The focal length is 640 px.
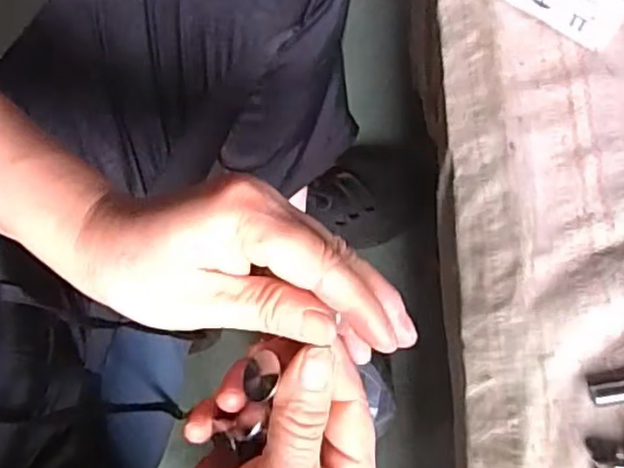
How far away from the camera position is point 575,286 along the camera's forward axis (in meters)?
0.372

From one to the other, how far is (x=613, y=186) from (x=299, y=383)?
24.6 centimetres

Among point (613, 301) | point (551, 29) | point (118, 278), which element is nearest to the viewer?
point (118, 278)

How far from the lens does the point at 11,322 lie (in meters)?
0.352

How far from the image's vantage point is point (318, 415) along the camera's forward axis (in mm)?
251

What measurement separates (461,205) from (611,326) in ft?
0.352

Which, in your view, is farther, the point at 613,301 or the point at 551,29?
the point at 551,29

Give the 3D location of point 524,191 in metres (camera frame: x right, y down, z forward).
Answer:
(0.128, -0.027, 0.386)

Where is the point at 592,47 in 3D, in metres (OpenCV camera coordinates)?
(0.181, -0.121, 0.403)

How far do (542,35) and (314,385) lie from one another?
0.290 metres

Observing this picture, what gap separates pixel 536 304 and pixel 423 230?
0.332 meters

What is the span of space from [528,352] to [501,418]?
0.129ft

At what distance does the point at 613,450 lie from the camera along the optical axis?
358 mm

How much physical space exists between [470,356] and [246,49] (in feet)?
0.761

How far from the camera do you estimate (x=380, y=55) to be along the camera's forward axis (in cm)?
78.4

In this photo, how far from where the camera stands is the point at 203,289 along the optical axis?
24.2 cm

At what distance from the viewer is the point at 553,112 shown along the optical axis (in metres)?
0.399

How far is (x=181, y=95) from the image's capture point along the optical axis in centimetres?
40.5

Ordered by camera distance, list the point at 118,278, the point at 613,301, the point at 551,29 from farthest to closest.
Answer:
the point at 551,29 → the point at 613,301 → the point at 118,278

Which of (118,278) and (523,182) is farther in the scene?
(523,182)

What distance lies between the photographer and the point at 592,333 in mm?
365

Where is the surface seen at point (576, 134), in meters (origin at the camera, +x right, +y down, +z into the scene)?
(0.164, -0.063, 0.397)
